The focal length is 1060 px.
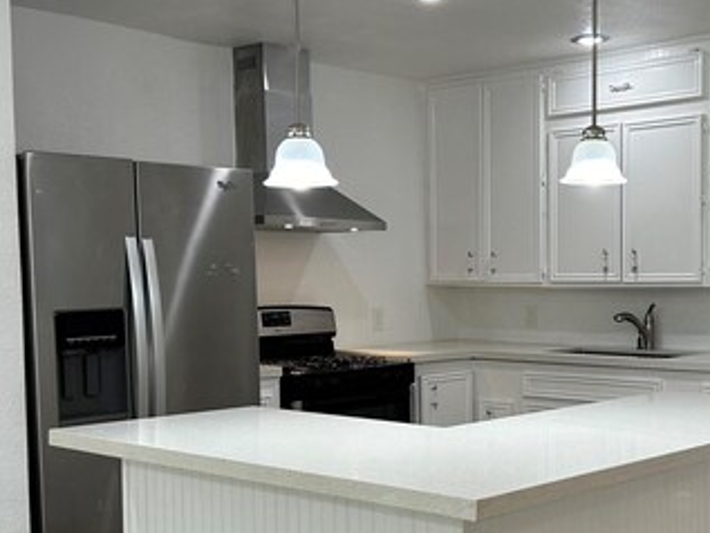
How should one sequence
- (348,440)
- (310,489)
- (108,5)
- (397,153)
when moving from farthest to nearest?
1. (397,153)
2. (108,5)
3. (348,440)
4. (310,489)

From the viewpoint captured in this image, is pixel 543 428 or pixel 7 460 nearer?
pixel 543 428

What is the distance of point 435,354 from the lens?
504 centimetres

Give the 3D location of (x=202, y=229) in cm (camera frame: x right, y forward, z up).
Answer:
(-53, 385, 13)

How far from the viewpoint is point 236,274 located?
394cm

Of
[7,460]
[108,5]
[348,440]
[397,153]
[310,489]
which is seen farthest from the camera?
[397,153]

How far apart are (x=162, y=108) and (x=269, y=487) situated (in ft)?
9.09

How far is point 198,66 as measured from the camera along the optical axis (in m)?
4.96

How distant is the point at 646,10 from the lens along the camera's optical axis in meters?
4.16

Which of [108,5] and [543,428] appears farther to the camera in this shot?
[108,5]

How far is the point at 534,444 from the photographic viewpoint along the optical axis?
2.37m

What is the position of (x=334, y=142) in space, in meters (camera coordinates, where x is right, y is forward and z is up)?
(-0.09, 5.47, 0.63)

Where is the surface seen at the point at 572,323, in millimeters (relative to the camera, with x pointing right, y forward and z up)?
(1150, 5503, -301)

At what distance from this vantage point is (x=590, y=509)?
7.45ft

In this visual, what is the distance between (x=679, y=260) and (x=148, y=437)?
2.90 m

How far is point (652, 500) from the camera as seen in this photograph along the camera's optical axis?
96.1 inches

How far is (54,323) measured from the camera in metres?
3.47

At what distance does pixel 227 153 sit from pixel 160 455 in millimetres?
2830

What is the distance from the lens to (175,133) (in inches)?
192

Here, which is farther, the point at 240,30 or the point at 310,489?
the point at 240,30

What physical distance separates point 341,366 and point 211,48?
1587 mm

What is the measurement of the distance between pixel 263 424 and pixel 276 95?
240 cm

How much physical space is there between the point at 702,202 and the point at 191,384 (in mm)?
2375
